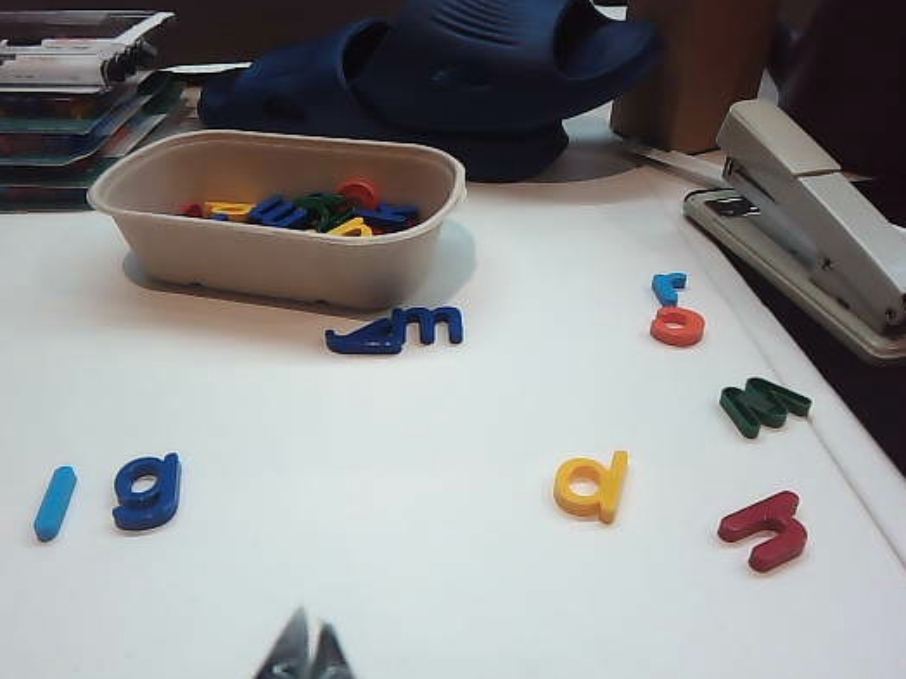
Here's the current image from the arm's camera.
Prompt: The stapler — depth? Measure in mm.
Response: Maybe 386 mm.

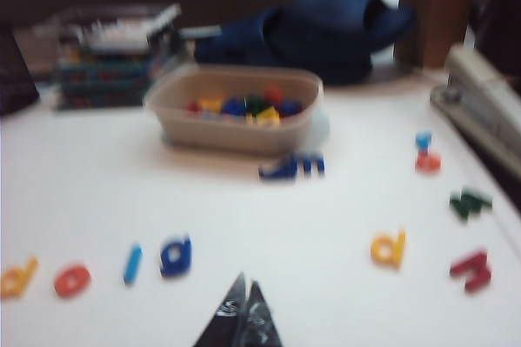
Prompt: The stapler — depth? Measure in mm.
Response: Maybe 398 mm.

